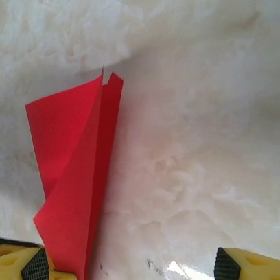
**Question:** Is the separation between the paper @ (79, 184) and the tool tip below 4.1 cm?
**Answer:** Nope.

